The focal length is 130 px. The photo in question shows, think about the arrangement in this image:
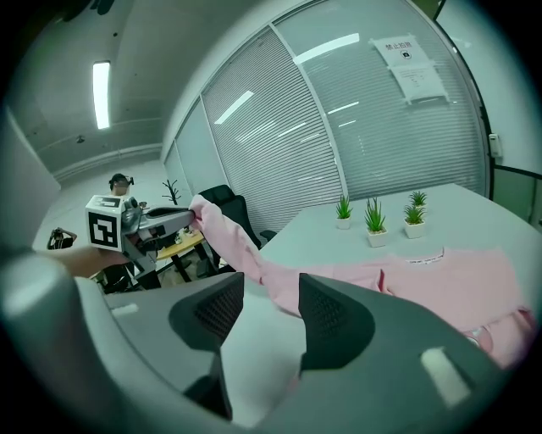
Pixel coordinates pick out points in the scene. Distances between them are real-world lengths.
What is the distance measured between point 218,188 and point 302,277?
1162 mm

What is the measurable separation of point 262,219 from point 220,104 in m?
1.292

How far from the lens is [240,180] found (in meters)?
1.260

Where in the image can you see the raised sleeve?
(234, 241)

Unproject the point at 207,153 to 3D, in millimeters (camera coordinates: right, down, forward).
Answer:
(-791, -724, 1413)

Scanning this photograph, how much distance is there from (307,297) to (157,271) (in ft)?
11.563

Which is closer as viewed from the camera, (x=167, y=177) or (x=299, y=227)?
(x=299, y=227)

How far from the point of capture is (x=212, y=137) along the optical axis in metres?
1.246

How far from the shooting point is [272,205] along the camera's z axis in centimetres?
115.3

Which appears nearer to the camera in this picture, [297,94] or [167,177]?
[297,94]

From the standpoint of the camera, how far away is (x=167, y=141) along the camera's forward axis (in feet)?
6.484

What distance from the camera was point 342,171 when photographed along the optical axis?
0.735 meters

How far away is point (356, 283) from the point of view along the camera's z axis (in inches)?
8.58

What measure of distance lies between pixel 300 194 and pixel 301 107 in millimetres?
630

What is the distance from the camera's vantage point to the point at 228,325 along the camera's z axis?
2.82 inches

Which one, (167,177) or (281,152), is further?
(167,177)

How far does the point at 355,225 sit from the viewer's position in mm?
445

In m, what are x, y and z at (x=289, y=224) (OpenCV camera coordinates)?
(0.106, 0.069, 0.731)
